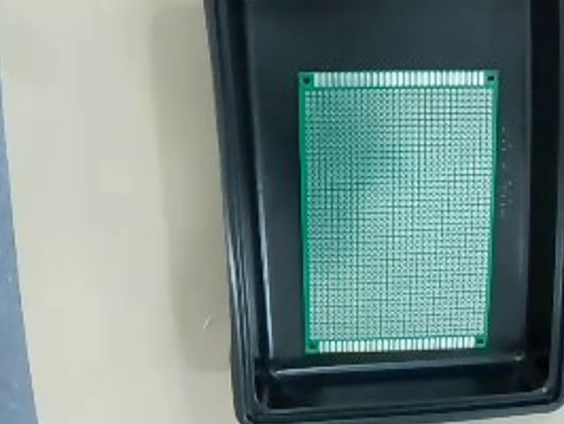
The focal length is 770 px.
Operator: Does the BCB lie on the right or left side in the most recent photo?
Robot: right
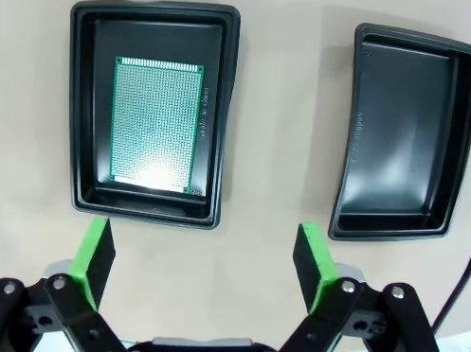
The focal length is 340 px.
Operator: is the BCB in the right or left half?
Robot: left
